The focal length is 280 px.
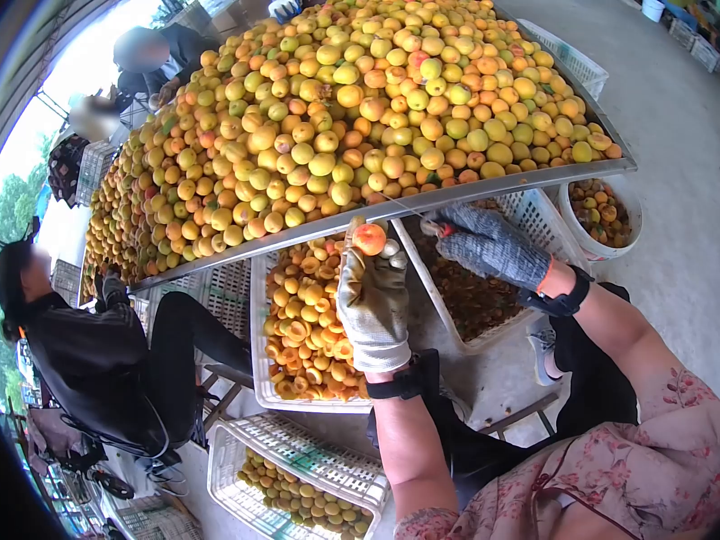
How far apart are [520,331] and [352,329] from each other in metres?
0.611

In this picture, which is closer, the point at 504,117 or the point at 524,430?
the point at 504,117

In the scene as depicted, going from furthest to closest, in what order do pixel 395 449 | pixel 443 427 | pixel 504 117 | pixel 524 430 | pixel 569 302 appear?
pixel 524 430
pixel 504 117
pixel 443 427
pixel 395 449
pixel 569 302

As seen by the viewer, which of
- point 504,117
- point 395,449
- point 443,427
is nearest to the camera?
point 395,449

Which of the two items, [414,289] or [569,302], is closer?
[569,302]

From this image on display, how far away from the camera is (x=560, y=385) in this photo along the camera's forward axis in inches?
23.62

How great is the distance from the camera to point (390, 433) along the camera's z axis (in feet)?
0.957

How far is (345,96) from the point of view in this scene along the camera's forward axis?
1.480 ft

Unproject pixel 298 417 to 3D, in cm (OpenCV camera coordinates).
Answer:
(-21.5, 49.1, 81.5)

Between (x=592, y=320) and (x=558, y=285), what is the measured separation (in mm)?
73

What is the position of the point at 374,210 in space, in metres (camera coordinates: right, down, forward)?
(0.022, -0.095, 0.432)

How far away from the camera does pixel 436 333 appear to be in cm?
78.7

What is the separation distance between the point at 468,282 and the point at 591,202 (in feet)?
1.373

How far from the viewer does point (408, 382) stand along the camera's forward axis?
0.992 feet

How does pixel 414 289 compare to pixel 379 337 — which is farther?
pixel 414 289

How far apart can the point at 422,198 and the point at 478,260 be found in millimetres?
186

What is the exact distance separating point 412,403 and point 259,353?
0.483 m

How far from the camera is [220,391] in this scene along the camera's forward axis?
3.007ft

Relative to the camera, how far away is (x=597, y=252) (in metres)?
0.475

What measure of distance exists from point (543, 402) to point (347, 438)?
0.616m

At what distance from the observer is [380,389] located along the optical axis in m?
0.306

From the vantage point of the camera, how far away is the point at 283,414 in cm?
81.4

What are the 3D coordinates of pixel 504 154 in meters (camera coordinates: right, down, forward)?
(0.251, -0.203, 0.408)
